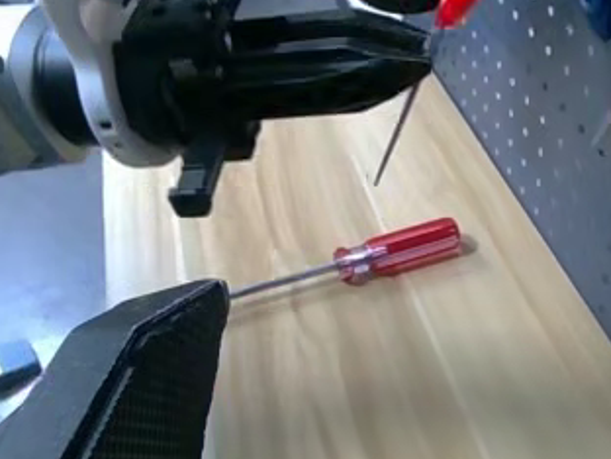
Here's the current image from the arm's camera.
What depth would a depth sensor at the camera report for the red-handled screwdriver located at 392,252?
502 mm.

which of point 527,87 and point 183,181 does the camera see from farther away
Point 527,87.

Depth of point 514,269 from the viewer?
482 mm.

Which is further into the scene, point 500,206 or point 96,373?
Point 500,206.

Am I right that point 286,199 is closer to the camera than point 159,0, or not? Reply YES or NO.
NO.

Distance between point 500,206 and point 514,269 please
64 mm.

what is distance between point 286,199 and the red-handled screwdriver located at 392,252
103 mm.

